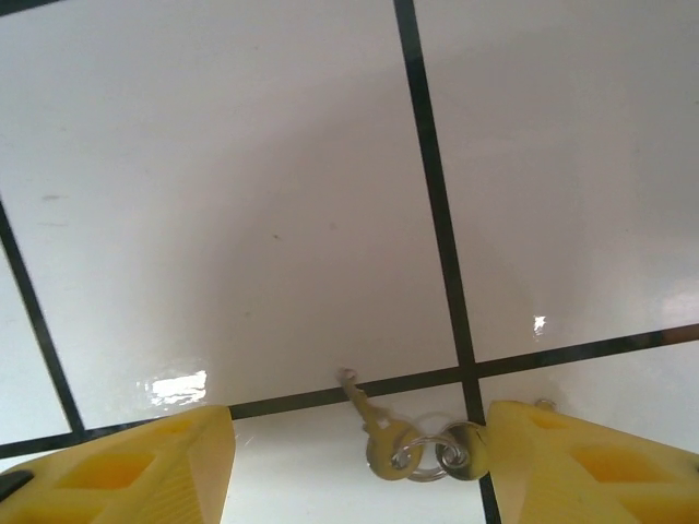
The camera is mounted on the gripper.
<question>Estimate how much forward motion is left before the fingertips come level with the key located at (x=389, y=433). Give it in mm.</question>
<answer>Along the gripper's pointing direction, the key located at (x=389, y=433) lies ahead of the fingertips by 7 millimeters.</answer>
